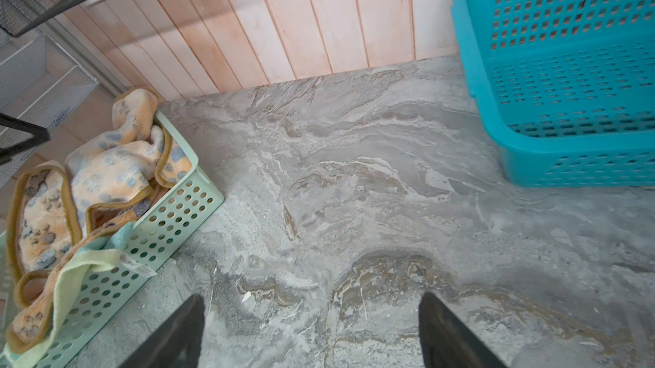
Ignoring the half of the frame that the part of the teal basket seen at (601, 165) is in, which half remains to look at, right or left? left
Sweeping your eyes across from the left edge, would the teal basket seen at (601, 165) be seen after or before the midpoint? after
